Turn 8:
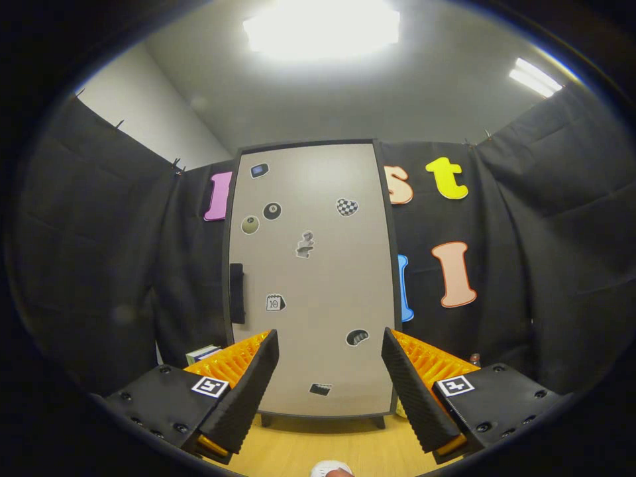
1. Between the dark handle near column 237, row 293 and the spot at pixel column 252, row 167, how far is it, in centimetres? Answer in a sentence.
The actual distance between the spot at pixel column 252, row 167 and the dark handle near column 237, row 293 is close to 35.9 centimetres.
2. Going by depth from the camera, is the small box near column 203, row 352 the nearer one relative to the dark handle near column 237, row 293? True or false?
False.
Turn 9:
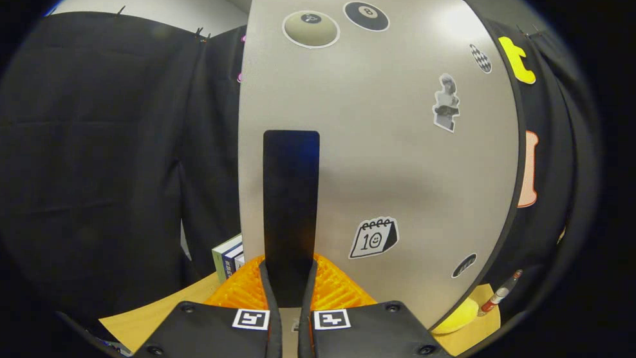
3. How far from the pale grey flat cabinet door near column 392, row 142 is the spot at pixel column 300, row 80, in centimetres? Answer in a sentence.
distance from the spot at pixel column 300, row 80 to the pale grey flat cabinet door near column 392, row 142 is roughly 8.2 centimetres
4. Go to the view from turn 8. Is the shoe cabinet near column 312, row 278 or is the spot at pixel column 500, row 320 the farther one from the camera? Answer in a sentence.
Measured from the camera, the farther of the shoe cabinet near column 312, row 278 and the spot at pixel column 500, row 320 is the spot at pixel column 500, row 320.
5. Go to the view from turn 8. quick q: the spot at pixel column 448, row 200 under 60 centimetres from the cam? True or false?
False.
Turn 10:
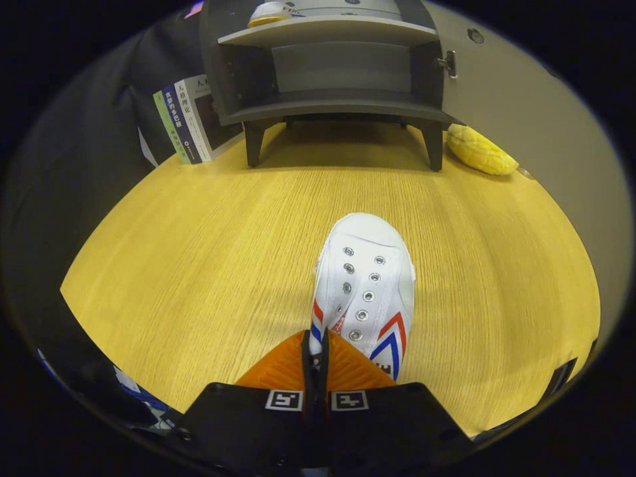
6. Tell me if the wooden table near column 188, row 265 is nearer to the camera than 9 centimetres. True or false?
False.
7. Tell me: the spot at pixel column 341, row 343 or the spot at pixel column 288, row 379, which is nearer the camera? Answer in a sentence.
Comparing how far the spot at pixel column 341, row 343 and the spot at pixel column 288, row 379 are from the camera, the nearer is the spot at pixel column 288, row 379.
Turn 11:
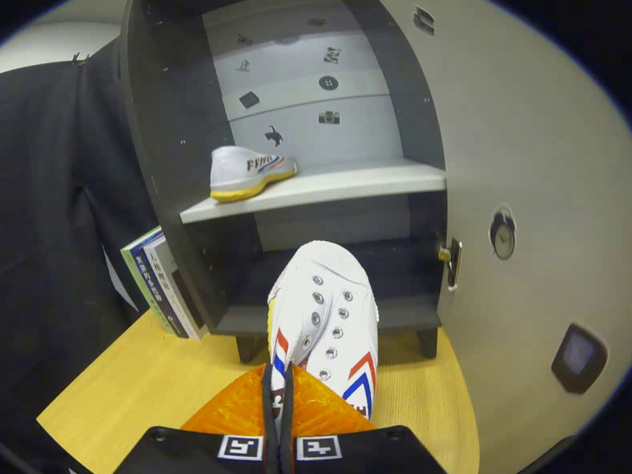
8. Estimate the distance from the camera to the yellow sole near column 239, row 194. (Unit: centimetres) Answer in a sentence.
The camera sees the yellow sole near column 239, row 194 at a depth of 28.5 centimetres.
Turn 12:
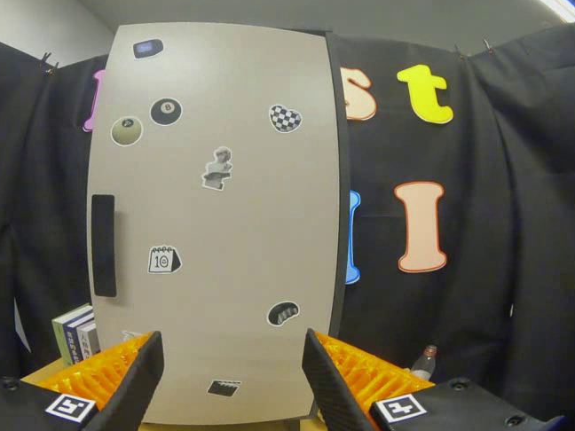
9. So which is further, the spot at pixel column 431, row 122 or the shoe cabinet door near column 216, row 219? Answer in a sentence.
As for the spot at pixel column 431, row 122 and the shoe cabinet door near column 216, row 219, the farther away is the spot at pixel column 431, row 122.
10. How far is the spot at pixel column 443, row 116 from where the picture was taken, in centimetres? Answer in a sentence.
Relative to the camera, the spot at pixel column 443, row 116 sits at a depth of 84.1 centimetres.
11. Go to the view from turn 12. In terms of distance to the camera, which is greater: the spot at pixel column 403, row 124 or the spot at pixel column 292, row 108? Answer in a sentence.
Of the spot at pixel column 403, row 124 and the spot at pixel column 292, row 108, the more distant from the viewpoint is the spot at pixel column 403, row 124.
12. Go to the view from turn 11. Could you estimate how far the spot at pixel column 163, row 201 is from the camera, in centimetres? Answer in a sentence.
The estimated depth of the spot at pixel column 163, row 201 from the camera is 28.2 centimetres.
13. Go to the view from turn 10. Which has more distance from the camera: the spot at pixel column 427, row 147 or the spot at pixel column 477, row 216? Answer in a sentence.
Looking at the spot at pixel column 477, row 216 and the spot at pixel column 427, row 147, the one further back is the spot at pixel column 427, row 147.
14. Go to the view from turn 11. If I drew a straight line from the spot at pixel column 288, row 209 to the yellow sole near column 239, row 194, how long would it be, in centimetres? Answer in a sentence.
The 3D distance between the spot at pixel column 288, row 209 and the yellow sole near column 239, row 194 comes to 27.4 centimetres.
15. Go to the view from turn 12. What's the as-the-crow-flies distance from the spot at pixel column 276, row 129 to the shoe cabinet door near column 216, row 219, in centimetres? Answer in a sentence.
The vector from the spot at pixel column 276, row 129 to the shoe cabinet door near column 216, row 219 has a length of 15.6 centimetres.
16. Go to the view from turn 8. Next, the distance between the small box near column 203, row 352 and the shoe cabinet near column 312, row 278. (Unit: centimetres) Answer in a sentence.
The straight-line distance between the small box near column 203, row 352 and the shoe cabinet near column 312, row 278 is 50.5 centimetres.
